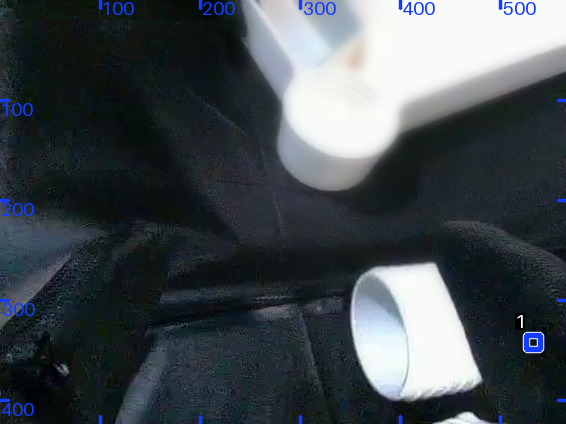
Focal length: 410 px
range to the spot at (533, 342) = 7 centimetres
